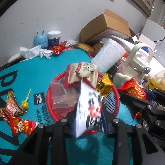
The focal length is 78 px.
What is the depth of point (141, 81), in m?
0.211
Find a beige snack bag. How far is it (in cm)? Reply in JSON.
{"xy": [83, 73], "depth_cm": 16.6}
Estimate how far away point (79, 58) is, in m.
0.349
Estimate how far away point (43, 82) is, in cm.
23.7
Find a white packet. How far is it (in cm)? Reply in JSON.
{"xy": [89, 109], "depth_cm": 9.5}
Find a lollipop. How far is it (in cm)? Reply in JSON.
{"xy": [24, 103], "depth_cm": 15.8}
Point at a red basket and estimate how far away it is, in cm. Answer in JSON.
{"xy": [49, 100], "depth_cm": 15.2}
